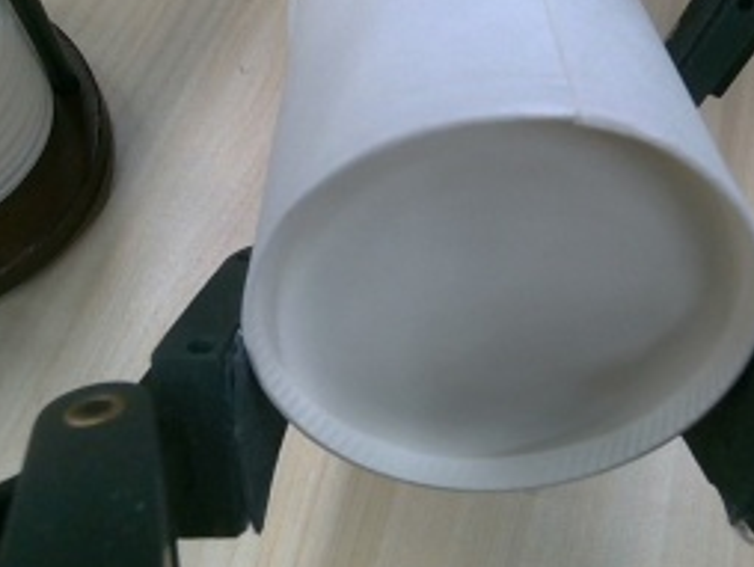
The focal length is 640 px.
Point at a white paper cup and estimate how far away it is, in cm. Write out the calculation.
Position in the image: (512, 286)
Opposite edges: (268, 188), (734, 188)
Size in pixels = 734 − 268 = 466 px
True size ≈ 4.8 cm
Distance from the camera = focal length × true size ÷ size in pixels = 640 × 4.8 ÷ 466 = 6.6 cm
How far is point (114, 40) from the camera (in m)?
0.212
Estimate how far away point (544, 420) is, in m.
0.081
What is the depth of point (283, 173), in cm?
7.0
